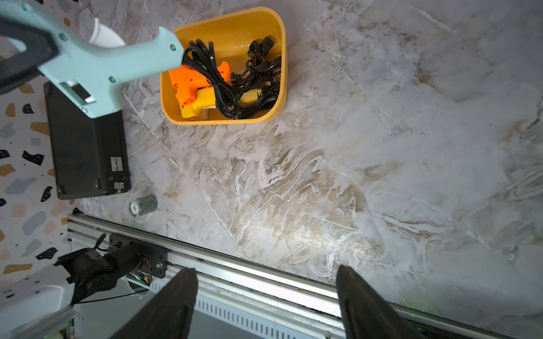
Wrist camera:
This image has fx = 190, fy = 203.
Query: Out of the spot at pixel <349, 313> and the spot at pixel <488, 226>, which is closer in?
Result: spot at pixel <349, 313>
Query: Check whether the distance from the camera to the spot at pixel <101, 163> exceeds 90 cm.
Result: no
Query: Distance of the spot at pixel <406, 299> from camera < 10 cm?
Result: no
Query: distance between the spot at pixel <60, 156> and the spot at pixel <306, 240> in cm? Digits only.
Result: 64
